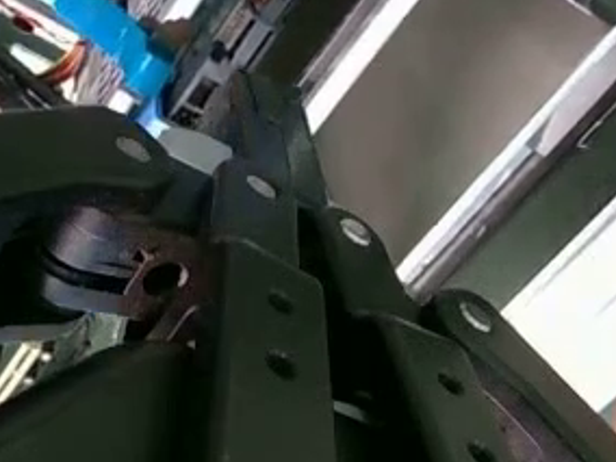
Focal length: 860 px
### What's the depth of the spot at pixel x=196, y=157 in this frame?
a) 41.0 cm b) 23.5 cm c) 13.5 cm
c)

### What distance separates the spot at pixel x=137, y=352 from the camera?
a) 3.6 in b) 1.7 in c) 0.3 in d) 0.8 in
a)

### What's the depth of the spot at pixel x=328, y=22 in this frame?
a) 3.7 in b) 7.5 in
b)

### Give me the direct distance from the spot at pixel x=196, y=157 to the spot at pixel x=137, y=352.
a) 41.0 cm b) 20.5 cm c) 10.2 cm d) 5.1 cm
d)

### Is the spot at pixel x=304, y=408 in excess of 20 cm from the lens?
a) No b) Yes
a)

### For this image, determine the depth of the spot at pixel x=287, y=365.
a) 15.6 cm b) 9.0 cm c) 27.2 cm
b)

